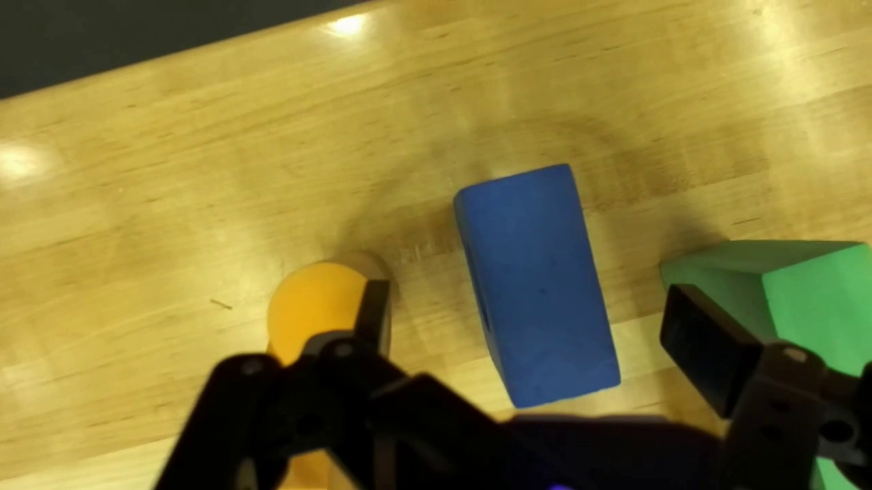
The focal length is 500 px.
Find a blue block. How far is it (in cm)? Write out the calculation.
Position in the image: (519, 209)
Endpoints: (510, 177), (564, 398)
Span in the image = sqrt((564 - 510)**2 + (398 - 177)**2) = 228 px
True span ~ 7.4 cm
Depth = focal length * true span / span in the image = 500 * 7.4 / 228 = 16.2 cm
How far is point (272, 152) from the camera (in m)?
0.237
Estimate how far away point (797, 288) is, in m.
0.158
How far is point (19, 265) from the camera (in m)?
0.238
